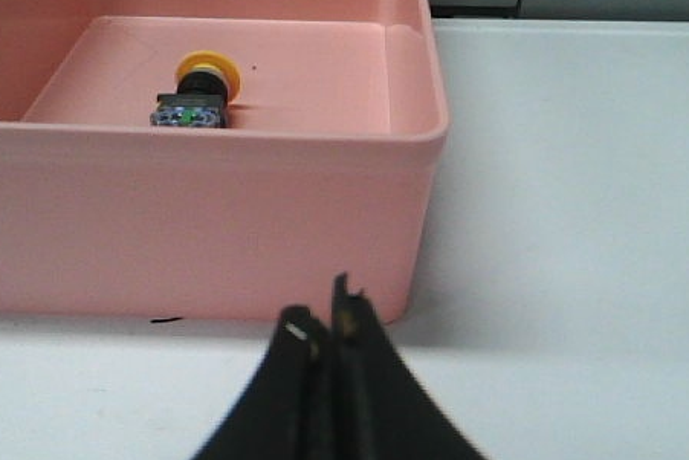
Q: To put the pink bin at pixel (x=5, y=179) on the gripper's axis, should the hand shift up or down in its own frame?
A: Down.
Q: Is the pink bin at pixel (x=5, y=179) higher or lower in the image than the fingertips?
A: Higher.
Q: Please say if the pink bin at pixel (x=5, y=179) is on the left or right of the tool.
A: Left.
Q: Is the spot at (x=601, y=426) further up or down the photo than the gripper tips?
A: Down.
